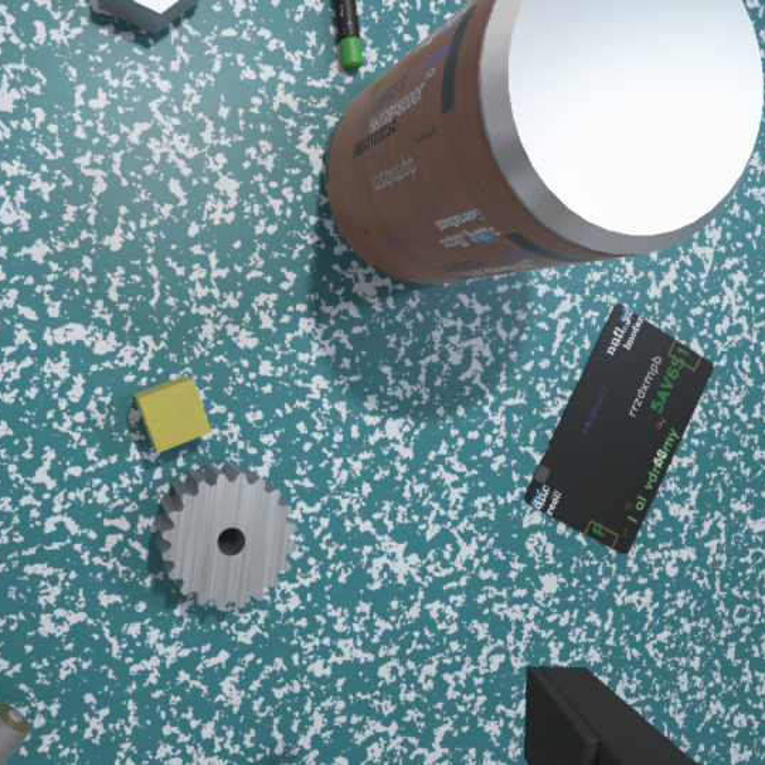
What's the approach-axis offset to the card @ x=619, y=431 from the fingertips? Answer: Approximately 173 mm
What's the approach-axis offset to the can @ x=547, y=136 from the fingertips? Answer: Approximately 33 mm
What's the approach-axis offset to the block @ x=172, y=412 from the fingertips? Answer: Approximately 106 mm
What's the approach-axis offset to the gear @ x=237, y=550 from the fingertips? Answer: Approximately 112 mm
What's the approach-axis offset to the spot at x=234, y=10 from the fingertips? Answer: Approximately 123 mm
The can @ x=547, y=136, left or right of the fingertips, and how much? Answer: 65 mm right
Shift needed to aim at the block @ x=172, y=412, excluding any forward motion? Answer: 26 mm left, 44 mm up
